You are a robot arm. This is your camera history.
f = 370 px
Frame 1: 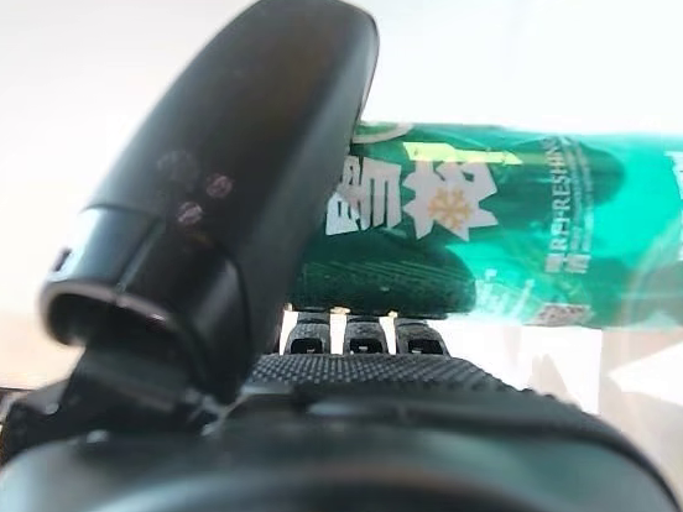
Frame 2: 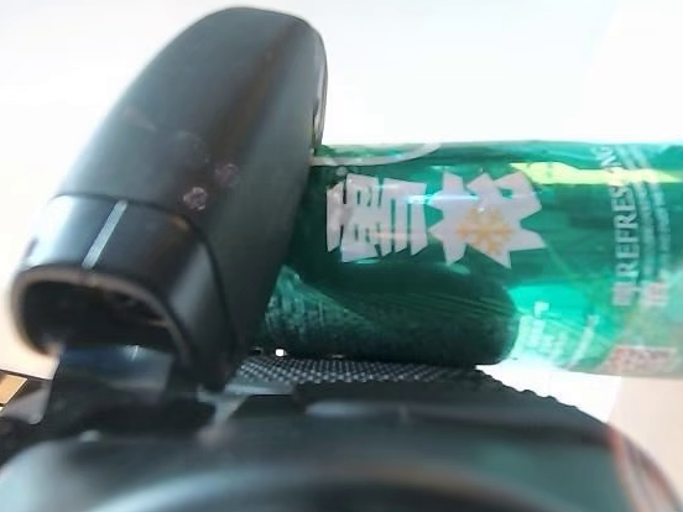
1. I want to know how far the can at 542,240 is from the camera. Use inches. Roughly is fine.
approx. 3 in
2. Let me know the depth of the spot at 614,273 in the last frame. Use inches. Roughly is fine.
approx. 3 in
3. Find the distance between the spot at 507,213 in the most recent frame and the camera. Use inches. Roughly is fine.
approx. 3 in
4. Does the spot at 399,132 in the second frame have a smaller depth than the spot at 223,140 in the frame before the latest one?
no
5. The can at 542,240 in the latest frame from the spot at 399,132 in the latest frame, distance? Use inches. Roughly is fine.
approx. 8 in
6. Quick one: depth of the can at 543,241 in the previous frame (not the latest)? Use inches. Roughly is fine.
approx. 4 in
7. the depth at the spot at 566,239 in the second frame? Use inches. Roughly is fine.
approx. 3 in
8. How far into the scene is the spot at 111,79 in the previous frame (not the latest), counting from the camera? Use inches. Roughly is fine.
approx. 11 in
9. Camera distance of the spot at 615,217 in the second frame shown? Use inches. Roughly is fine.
approx. 3 in
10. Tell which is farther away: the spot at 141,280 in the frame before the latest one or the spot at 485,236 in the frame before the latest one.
the spot at 485,236 in the frame before the latest one
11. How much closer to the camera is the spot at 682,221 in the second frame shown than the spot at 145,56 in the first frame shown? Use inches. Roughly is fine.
7 in
